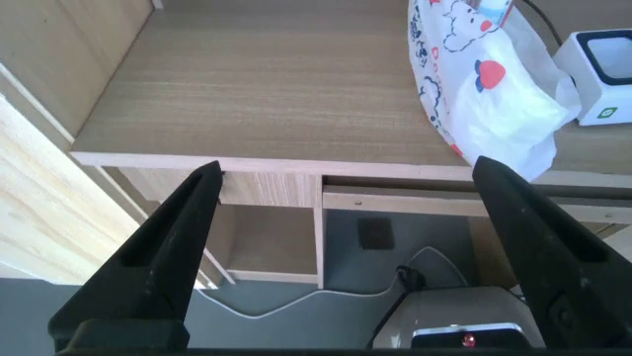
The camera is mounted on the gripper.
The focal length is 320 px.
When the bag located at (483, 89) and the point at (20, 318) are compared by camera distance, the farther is the point at (20, 318).
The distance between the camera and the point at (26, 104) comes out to 36.2 cm.
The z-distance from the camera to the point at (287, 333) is 97.3 cm.
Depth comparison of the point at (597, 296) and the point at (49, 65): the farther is the point at (49, 65).
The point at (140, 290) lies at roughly 7.6 cm from the camera.
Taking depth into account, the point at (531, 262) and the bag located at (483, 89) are 26.8 cm apart.
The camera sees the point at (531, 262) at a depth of 9.6 cm.
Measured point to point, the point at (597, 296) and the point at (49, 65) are 52.0 cm apart.
